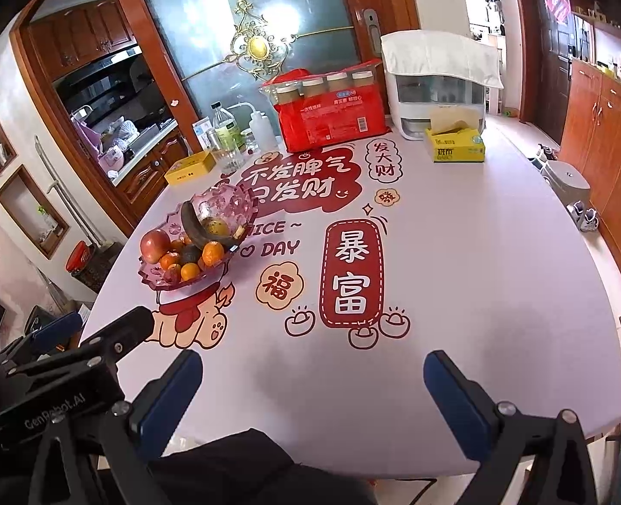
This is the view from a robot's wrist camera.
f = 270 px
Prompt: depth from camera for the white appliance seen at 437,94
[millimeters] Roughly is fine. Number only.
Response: 512

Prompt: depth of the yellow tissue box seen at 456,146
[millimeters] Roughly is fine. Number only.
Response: 491

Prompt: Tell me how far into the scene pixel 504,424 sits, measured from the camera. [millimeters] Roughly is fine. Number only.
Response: 54

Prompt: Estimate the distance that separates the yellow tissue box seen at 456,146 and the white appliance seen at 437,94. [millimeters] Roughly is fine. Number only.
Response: 155

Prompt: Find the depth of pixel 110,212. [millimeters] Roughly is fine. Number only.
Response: 1210

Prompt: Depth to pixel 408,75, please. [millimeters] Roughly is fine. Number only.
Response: 490

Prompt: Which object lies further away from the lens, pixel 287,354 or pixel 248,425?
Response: pixel 287,354

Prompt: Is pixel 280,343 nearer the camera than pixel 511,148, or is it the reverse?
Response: pixel 280,343

